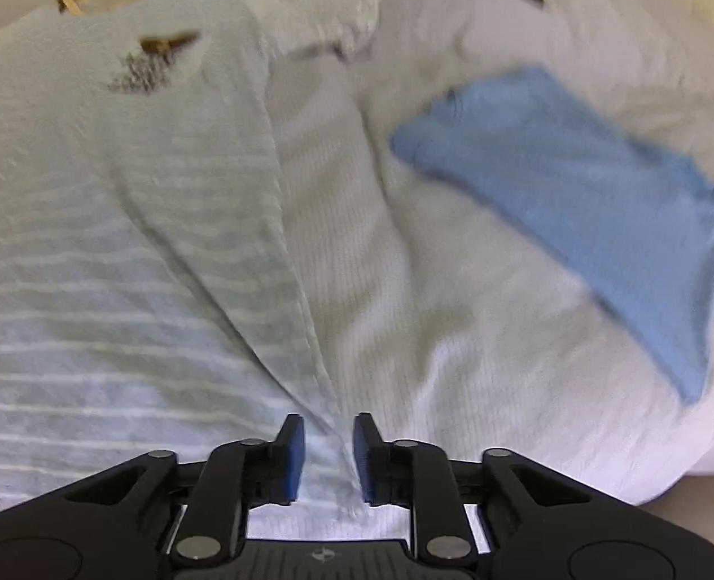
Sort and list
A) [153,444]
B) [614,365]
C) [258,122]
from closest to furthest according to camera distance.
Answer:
[153,444] < [614,365] < [258,122]

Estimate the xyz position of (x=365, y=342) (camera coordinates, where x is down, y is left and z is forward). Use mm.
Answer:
(25, -4, 202)

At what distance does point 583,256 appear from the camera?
0.789ft

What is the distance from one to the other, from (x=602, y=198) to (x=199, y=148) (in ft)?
0.934

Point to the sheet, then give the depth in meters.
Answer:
(470, 313), 0.216 meters

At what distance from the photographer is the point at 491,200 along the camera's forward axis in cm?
25.2

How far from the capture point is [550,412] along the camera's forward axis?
0.659 feet

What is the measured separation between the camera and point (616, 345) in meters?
0.221

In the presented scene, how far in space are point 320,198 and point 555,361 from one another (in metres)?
0.162

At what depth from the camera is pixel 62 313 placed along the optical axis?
0.186 meters

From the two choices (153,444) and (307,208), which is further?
(307,208)

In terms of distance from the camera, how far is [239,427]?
17.8 centimetres

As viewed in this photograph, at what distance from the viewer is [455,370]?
0.202 metres

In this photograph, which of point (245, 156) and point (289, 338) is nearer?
point (289, 338)

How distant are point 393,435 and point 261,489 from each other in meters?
0.111

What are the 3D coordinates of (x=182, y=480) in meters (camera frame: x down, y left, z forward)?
(0.038, 0.035, 0.073)

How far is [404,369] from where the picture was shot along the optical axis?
199 mm

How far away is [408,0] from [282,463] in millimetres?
457

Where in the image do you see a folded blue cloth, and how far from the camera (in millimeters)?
[582, 188], 268 millimeters
